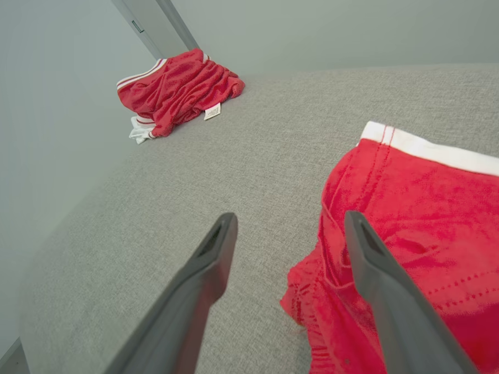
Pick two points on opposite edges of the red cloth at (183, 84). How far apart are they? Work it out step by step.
Real span ≈ 15.2 cm
Endpoints: (136, 112), (219, 65)
Span in the image = √((219 − 136)² + (112 − 65)²) = 95 px
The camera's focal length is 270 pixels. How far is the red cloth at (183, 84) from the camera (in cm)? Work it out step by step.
Distance = focal length × real span ÷ span in the image = 270 × 15.2 ÷ 95 = 43.2 cm
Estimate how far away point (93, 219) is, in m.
0.36
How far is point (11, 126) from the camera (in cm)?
62.8
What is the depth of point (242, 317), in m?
0.18
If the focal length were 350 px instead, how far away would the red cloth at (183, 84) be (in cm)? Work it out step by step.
Distance = focal length × real span ÷ span in the image = 350 × 15.2 ÷ 95 = 56.0 cm
